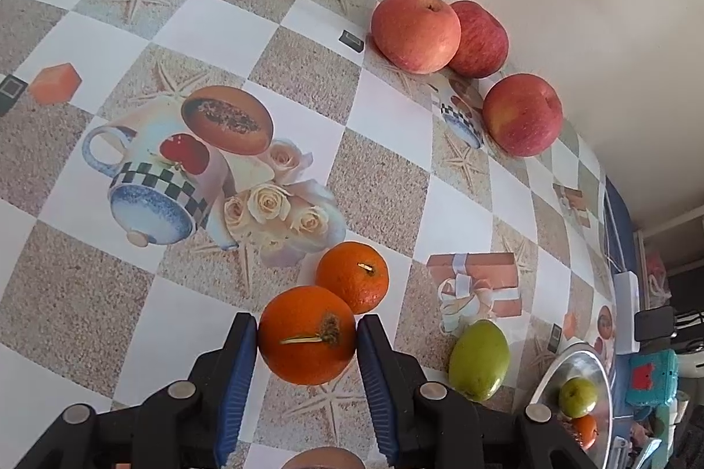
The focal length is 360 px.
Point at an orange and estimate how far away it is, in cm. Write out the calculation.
Location: (353, 269)
Opposite edges: (326, 251), (383, 296)
Size in pixels = sqrt((383 - 326)^2 + (296 - 251)^2) = 73 px
Physical size: about 3.4 cm
Depth = focal length * physical size / size in pixels = 360 * 3.4 / 73 = 16.8 cm
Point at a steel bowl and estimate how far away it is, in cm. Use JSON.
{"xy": [579, 361], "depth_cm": 23.0}
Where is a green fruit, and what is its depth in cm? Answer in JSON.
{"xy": [478, 361], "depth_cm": 17.2}
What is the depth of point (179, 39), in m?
0.183
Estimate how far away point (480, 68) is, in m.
0.274
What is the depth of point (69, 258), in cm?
13.4
